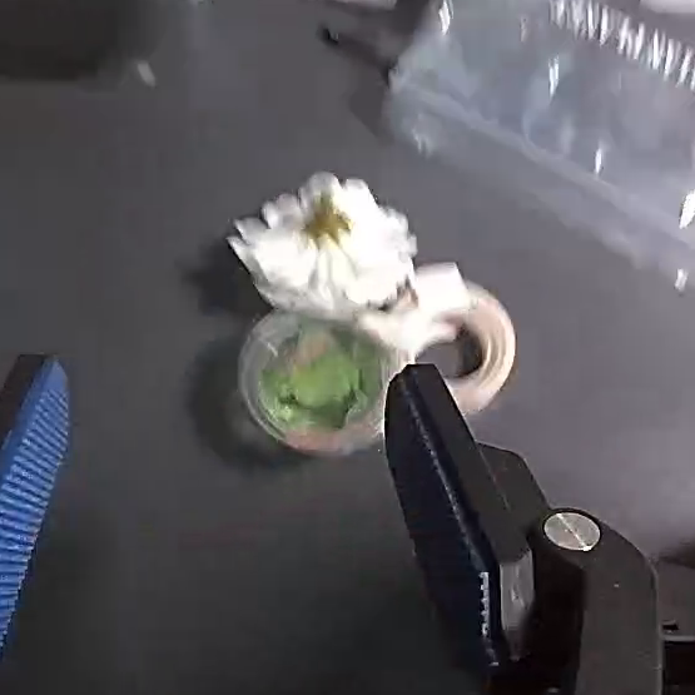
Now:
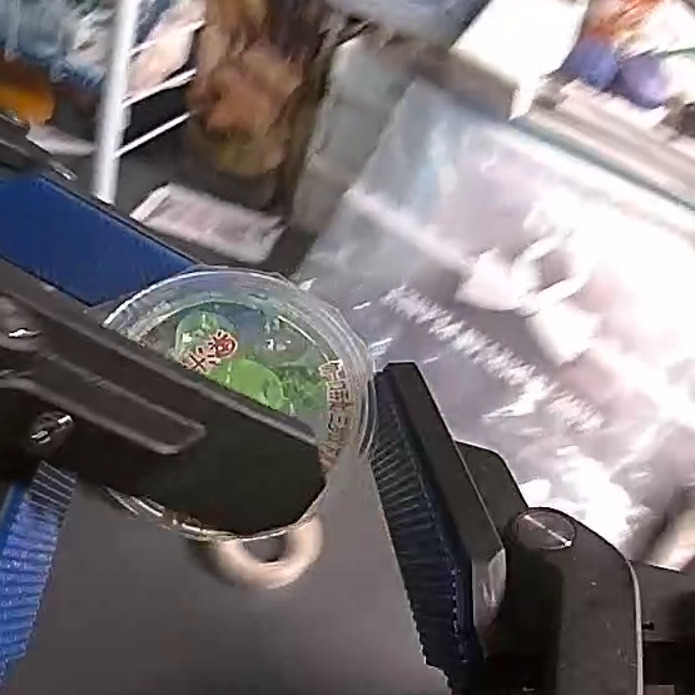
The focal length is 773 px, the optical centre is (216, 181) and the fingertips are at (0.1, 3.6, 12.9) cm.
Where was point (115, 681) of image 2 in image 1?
[283, 552]
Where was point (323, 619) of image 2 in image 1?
[539, 437]
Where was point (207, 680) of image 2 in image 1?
[375, 558]
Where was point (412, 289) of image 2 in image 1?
out of view
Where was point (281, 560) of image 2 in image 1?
[476, 375]
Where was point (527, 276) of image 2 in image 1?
out of view
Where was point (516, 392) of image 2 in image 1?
out of view
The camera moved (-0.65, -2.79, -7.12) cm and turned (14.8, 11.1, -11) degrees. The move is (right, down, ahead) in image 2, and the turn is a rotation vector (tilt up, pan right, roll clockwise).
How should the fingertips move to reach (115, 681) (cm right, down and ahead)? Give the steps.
In image 1: (283, 552)
Lens distortion: too large to triangulate
Estimated depth ≈ 23.3 cm
Right of the camera ≈ -3.6 cm
Down from the camera ≈ 17.9 cm
From the fingertips = (right, down, depth) - fingertips = (-3.6, 17.9, 23.3) - (0.1, 3.6, 12.9) = (-3.7, 14.3, 10.4) cm
Would closing now pinch that exact spot? no
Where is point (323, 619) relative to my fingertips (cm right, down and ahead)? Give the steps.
In image 1: (539, 437)
Lens distortion: too large to triangulate
Estimated depth ≈ 26.8 cm
Right of the camera ≈ 4.2 cm
Down from the camera ≈ 17.3 cm
From the fingertips = (right, down, depth) - fingertips = (4.2, 17.3, 26.8) - (0.1, 3.6, 12.9) = (4.1, 13.7, 13.9) cm
Would closing now pinch that exact spot? no
